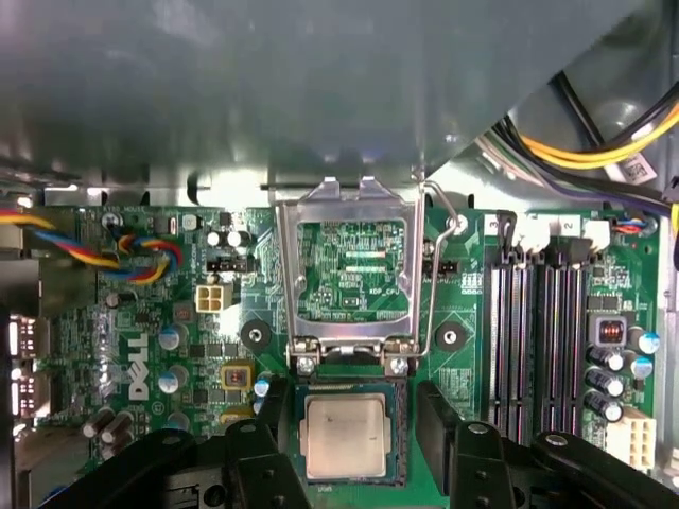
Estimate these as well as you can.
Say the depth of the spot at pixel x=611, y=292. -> roughly 161 mm
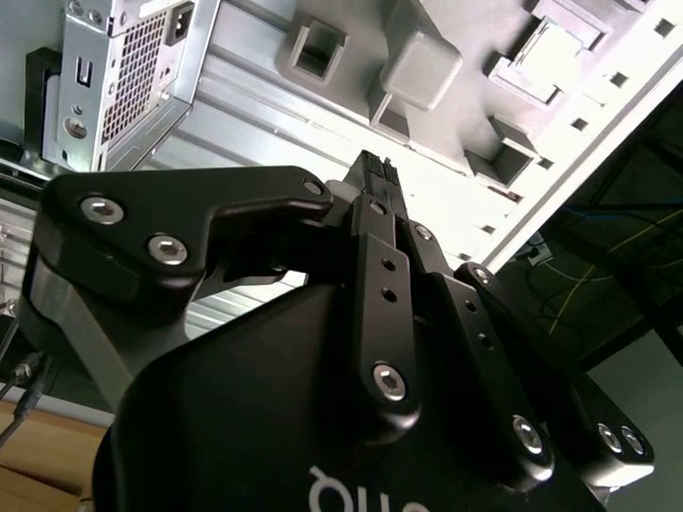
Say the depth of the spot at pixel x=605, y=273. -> roughly 1481 mm
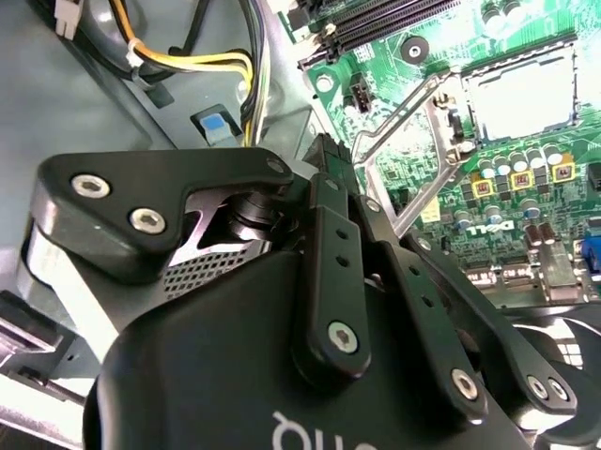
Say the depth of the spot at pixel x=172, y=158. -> roughly 94 mm
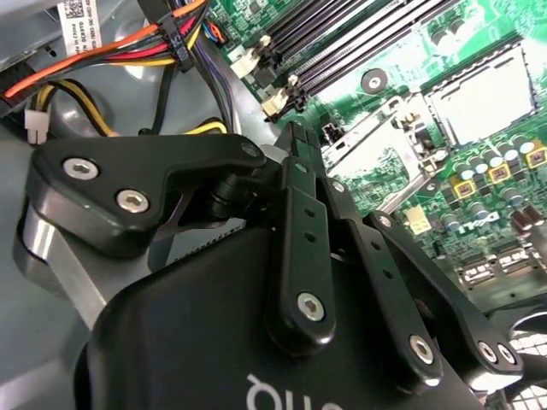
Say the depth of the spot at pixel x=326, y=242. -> roughly 92 mm
